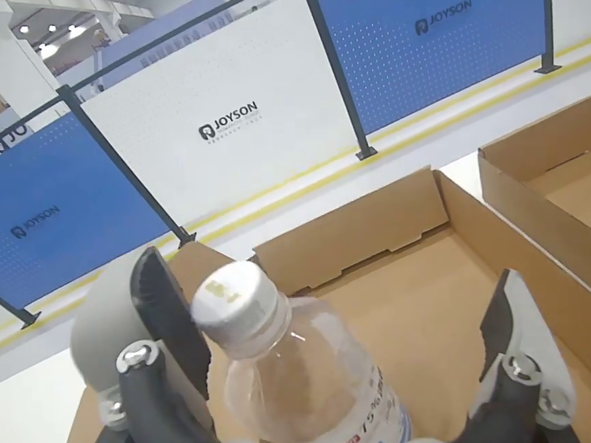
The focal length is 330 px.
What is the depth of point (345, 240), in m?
0.346
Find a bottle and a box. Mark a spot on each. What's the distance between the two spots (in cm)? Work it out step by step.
Bottle: at (303, 384), depth ≈ 13.1 cm
Box: at (410, 261), depth ≈ 34.2 cm
Gap across the image ≈ 10.2 cm
Depth gap = 34.2 - 13.1 = 21.1 cm
Distance = √(gap across the image² + depth gap²) = √(10.2² + 21.1²) = 23.4 cm
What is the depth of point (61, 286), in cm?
246.9
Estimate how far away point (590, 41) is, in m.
2.280
